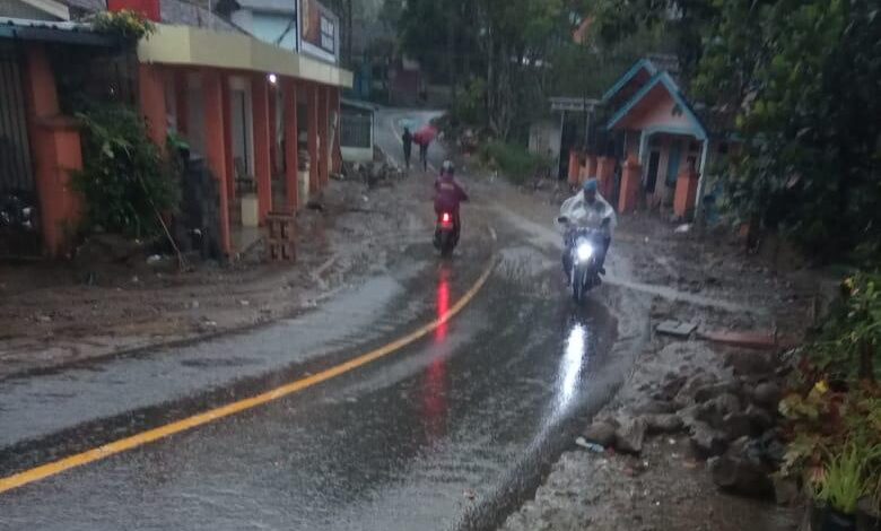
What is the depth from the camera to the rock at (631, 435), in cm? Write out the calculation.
Edges: (632, 417), (632, 453)
Actual span across the line of sight ≈ 29.5 cm
Apparent span = 453 − 417 = 36 px
Focal length ≈ 690 px
Depth = focal length × actual span / apparent span = 690 × 29.5 / 36 = 565.4 cm
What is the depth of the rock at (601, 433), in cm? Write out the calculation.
Edges: (582, 434), (615, 433)
Actual span across the line of sight ≈ 27.8 cm
Apparent span = √((615 − 582)² + (434 − 433)²) = 33 px
Depth = focal length × actual span / apparent span = 690 × 27.8 / 33 = 581.3 cm
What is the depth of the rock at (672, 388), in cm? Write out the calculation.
Edges: (680, 374), (662, 399)
Actual span across the line of sight ≈ 30.7 cm
Apparent span = √((680 − 662)² + (399 − 374)²) = 31 px
Depth = focal length × actual span / apparent span = 690 × 30.7 / 31 = 683.3 cm
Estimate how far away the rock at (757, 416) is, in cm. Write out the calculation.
Edges: (751, 403), (765, 430)
Actual span across the line of sight ≈ 24.0 cm
Apparent span = √((765 − 751)² + (430 − 403)²) = 30 px
Depth = focal length × actual span / apparent span = 690 × 24.0 / 30 = 552.0 cm
